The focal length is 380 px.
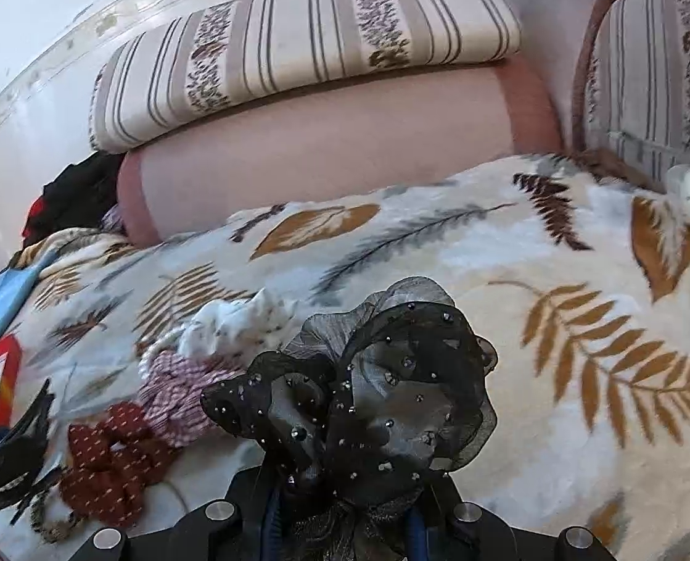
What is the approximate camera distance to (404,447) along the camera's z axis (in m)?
0.073

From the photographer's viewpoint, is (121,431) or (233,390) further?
(121,431)

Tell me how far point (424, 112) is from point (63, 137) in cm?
97.0

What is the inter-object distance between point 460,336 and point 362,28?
55.3 centimetres

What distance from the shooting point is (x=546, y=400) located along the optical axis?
0.180 meters

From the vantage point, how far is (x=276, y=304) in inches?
9.39

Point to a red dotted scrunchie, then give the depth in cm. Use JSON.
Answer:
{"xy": [111, 465], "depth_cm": 16.6}

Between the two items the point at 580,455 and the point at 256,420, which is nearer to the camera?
the point at 256,420

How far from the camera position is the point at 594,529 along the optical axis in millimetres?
110

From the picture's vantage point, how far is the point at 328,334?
0.118 metres

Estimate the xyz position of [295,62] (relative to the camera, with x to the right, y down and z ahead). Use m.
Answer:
(-0.069, -0.322, 0.485)

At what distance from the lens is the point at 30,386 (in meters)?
0.305

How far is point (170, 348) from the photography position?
0.970ft

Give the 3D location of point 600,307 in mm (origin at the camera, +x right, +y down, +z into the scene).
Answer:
(187, 12, 232)

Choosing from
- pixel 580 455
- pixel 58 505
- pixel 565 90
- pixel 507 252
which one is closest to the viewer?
pixel 580 455

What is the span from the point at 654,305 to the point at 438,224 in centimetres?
23.0

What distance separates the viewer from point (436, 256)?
33.4cm

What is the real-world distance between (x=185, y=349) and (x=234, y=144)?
0.447 metres
